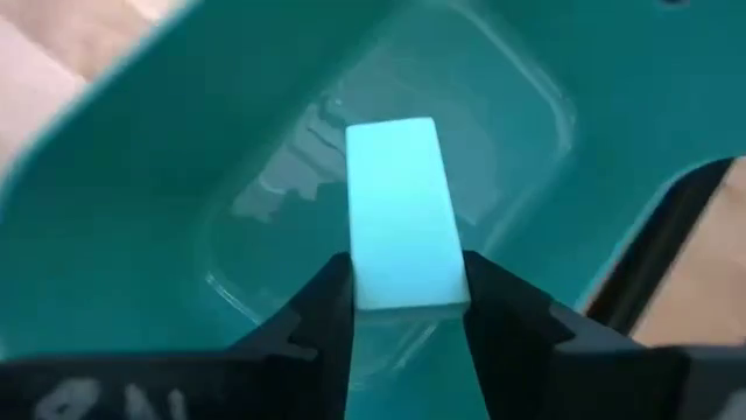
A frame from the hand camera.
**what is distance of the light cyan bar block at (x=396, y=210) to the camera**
10.5cm.

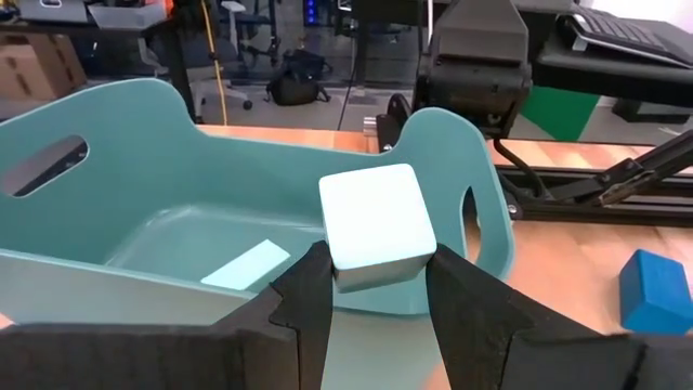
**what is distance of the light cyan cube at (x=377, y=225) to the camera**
10.2cm.

